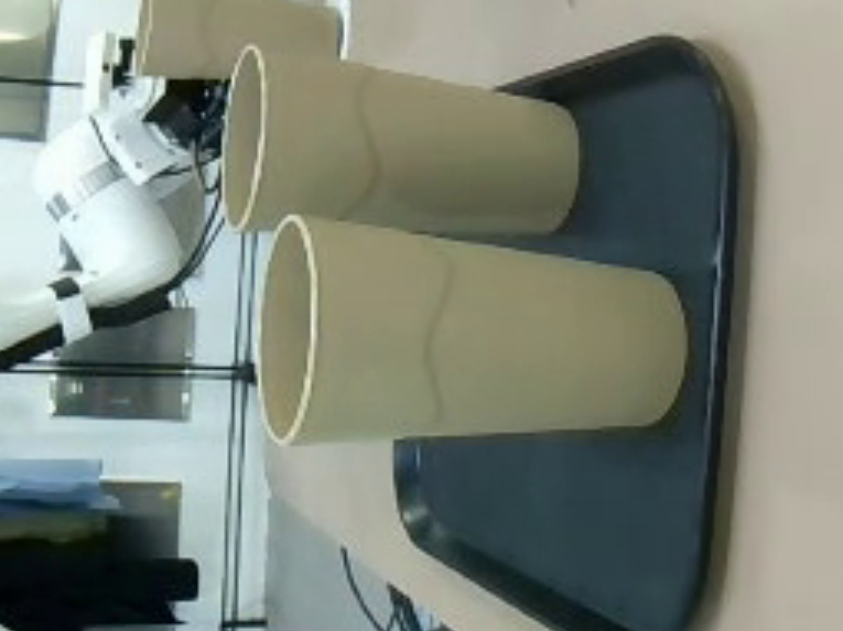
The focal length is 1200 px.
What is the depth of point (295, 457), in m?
1.030
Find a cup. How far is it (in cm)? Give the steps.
Pixel: (398, 335)
Endpoints: (472, 246), (472, 434)
Apparent size = 434 - 246 = 188 px
Physical size ≈ 7.1 cm
Distance = focal length × physical size / apparent size = 1200 × 7.1 / 188 = 45.3 cm
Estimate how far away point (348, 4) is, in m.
0.934
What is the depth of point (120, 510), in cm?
406.7
